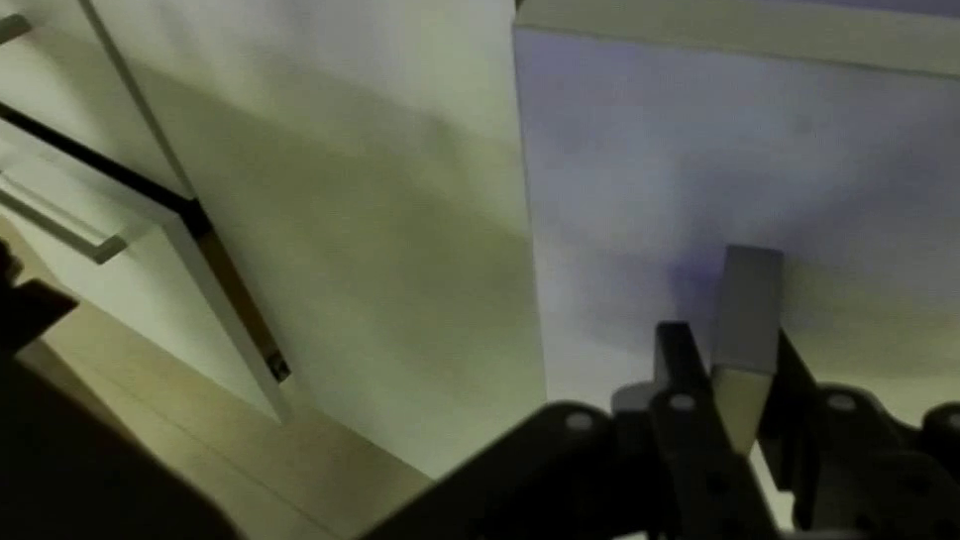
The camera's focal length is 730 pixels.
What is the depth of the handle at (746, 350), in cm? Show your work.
True span ≈ 1.2 cm
Opposite edges: (712, 348), (777, 353)
Apparent span = √((777 - 712)² + (353 - 348)²) = 65 px
Distance = focal length · true span / apparent span = 730 · 1.2 / 65 = 13.5 cm
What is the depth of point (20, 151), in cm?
73.7
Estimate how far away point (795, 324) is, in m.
0.172
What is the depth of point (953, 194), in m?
0.140
